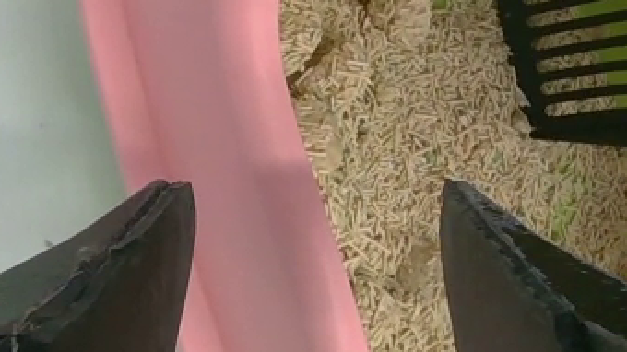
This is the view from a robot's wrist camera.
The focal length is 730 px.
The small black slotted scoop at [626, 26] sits 20.8 centimeters from the gripper's fingertips.
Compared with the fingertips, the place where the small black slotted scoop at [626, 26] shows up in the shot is higher.
